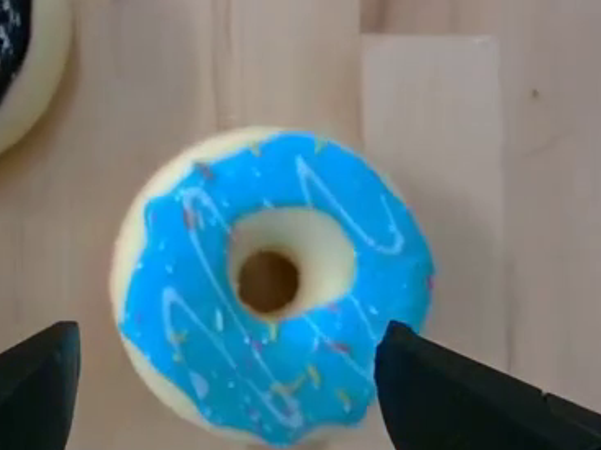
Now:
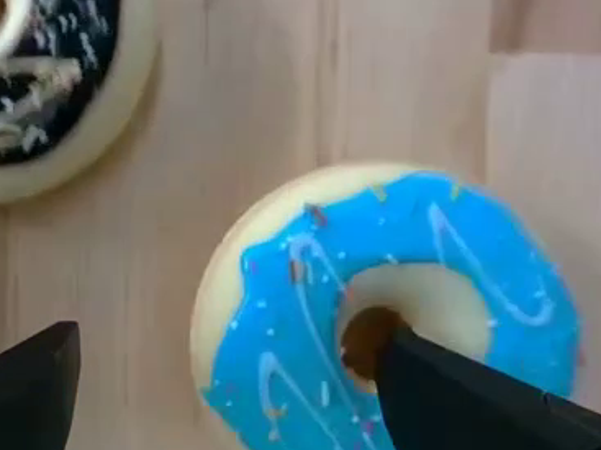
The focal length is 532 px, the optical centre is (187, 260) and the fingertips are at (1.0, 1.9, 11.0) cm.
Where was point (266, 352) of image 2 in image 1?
[167, 287]
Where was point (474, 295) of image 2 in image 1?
[338, 231]
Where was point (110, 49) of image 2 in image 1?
[25, 39]
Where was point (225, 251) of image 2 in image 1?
[135, 207]
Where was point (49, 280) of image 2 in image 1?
out of view
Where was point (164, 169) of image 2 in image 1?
[84, 145]
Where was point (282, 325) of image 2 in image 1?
[179, 264]
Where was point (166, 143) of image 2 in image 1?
[85, 122]
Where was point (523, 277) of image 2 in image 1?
[377, 215]
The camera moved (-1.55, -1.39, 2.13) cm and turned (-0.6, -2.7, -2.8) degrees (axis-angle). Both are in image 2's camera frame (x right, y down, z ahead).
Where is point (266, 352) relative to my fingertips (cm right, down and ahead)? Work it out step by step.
In image 1: (167, 287)
Lens distortion: small
With the camera's turn undone = (167, 287) rotated by (0.6, 2.7, 2.8) degrees = (191, 281)
Parallax in x = 191 - 266 = -75 px
Pixels from centre = 191 - 187 = 4 px
Depth = (focal length * move right - pixels from centre * move ahead) / parallax = (532 * (-1.55) - 4 * 2.13) / (-75) = (-824.6 - 8.52) / (-75) = -833.12 / (-75) = 11.1 cm
Right of the camera = (x - centre x) * depth / focal length = (266 - 187) * 11.1 / 532 = 1.6 cm
Down from the camera = (y - centre y) * depth / focal length = (352 - 260) * 11.1 / 532 = 1.9 cm
Offset = (right, down, depth) - fingertips = (1.6, 1.9, 11.1) - (1.0, 1.9, 11.0) = (0.6, 0.0, 0.1) cm
Between the fingers? yes
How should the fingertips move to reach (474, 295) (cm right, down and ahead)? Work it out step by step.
In image 1: (338, 231)
Lens distortion: small
With the camera's turn undone = (338, 231) rotated by (0.6, 2.7, 2.8) degrees = (367, 233)
Parallax in x = 367 - 474 = -107 px
Pixels from centre = 367 - 187 = 180 px
Depth = (focal length * move right - pixels from centre * move ahead) / parallax = (532 * (-1.55) - 180 * 2.13) / (-107) = (-824.6 - 383.4) / (-107) = -1208 / (-107) = 11.3 cm
Right of the camera = (x - centre x) * depth / focal length = (474 - 187) * 11.3 / 532 = 6.1 cm
Down from the camera = (y - centre y) * depth / focal length = (295 - 260) * 11.3 / 532 = 0.7 cm
Offset = (right, down, depth) - fingertips = (6.1, 0.7, 11.3) - (1.0, 1.9, 11.0) = (5.1, -1.2, 0.3) cm
Between the fingers? no
